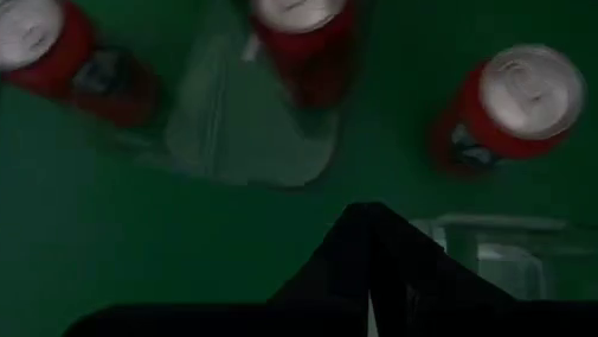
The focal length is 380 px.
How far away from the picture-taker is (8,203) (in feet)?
1.167

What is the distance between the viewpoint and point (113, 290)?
0.333 m

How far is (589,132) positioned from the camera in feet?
1.021

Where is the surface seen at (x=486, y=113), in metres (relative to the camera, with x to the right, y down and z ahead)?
(0.105, -0.031, 0.206)

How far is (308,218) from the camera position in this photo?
326 mm

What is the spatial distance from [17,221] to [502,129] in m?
0.394

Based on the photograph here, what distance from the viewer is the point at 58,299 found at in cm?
33.7

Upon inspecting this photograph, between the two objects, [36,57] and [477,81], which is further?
[36,57]

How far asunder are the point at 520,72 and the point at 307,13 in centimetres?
12.5

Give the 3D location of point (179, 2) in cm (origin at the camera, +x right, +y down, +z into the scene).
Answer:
(-11.5, -16.0, 37.3)

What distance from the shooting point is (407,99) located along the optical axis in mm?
333

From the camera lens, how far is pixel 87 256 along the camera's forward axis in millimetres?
340

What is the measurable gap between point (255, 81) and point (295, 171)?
9.1 centimetres

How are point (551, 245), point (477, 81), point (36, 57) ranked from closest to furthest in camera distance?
point (477, 81), point (36, 57), point (551, 245)

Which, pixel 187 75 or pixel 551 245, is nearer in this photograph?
pixel 551 245

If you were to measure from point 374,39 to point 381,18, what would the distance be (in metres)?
0.023

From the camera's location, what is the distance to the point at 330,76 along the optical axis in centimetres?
26.7

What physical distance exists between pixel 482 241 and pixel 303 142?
171 mm

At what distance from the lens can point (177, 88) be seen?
14.08 inches

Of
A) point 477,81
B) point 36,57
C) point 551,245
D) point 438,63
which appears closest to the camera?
point 477,81

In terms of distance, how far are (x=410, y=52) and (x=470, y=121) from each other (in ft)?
0.475

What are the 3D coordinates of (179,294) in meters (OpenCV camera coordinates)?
(-0.098, 0.104, 0.327)

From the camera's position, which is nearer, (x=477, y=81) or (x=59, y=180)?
(x=477, y=81)
